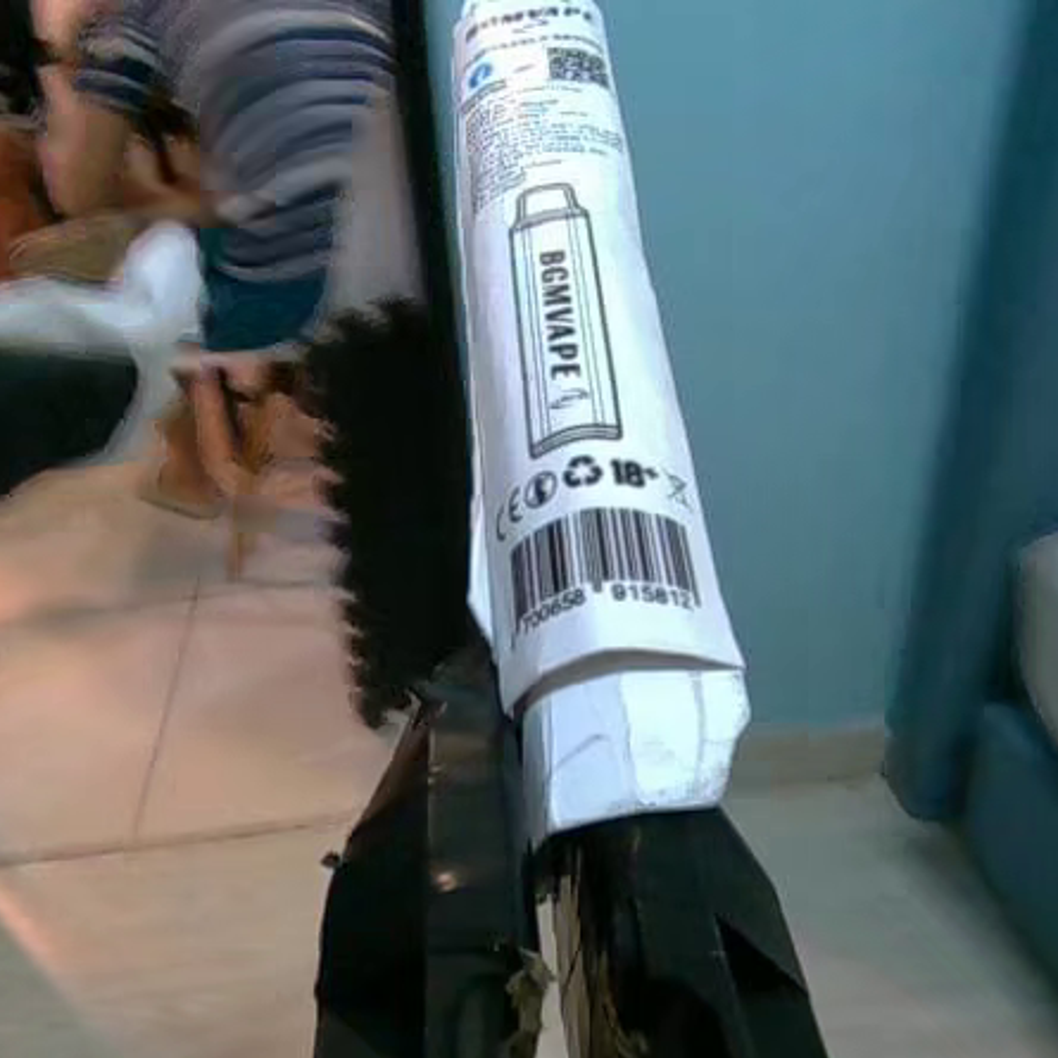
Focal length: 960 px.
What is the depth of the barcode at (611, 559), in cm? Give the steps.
Actual size ≈ 1.6 cm
Endpoints: (511, 568), (691, 553)
Size in the image = √((691 − 511)² + (568 − 553)²) = 181 px
Depth = focal length × actual size / size in the image = 960 × 1.6 / 181 = 8.5 cm
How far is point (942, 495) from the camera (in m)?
0.86
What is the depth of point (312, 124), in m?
1.08
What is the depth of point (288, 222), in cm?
110.3
